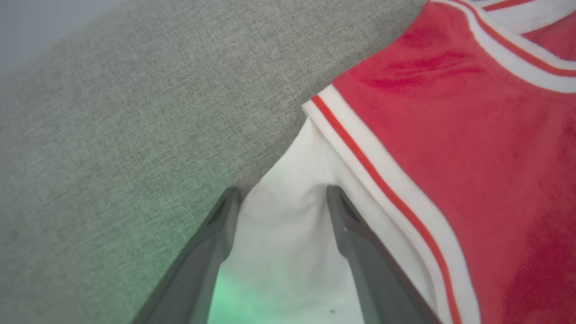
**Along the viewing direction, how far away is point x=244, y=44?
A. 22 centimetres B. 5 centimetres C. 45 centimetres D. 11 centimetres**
D. 11 centimetres

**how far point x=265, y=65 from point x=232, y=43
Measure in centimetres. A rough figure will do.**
2 centimetres

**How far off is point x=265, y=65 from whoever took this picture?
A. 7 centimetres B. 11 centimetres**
B. 11 centimetres

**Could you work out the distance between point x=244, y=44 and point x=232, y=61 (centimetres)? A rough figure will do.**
1 centimetre

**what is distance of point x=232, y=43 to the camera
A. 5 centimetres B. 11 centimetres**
B. 11 centimetres

